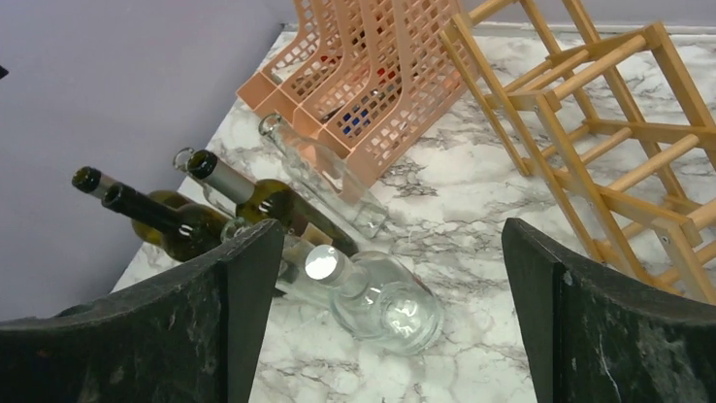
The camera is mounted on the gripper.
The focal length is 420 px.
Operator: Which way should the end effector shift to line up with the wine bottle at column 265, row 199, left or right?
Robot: left
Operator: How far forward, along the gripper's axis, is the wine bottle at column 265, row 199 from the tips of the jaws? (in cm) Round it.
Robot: approximately 20 cm
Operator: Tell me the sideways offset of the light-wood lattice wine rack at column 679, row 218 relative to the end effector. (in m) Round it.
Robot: 0.19 m right
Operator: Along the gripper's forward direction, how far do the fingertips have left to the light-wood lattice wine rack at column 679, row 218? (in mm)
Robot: approximately 75 mm
